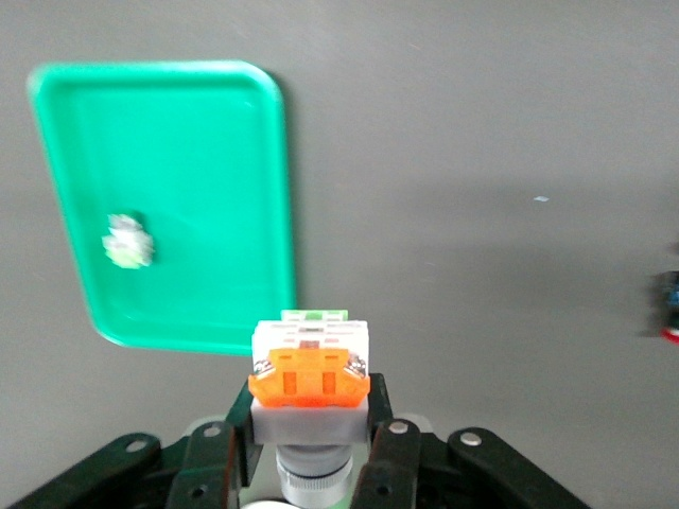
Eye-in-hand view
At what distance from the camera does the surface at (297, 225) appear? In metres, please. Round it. About 0.47m.
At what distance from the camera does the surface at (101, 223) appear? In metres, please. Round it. About 0.49m.
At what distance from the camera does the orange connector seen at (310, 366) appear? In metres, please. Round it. About 0.12m.
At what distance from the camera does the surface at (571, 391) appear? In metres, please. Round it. About 0.50m.
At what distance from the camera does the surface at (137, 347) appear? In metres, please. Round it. About 0.57m.
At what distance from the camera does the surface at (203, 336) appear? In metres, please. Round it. About 0.52m.
